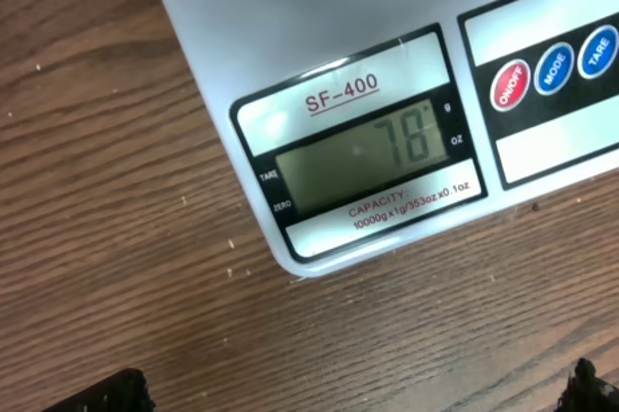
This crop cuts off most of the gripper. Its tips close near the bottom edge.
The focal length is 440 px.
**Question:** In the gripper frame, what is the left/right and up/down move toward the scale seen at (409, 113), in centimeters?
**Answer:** right: 1.4 centimetres, then up: 4.9 centimetres

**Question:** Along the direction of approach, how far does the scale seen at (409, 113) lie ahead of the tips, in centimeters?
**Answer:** ~6.8 centimetres

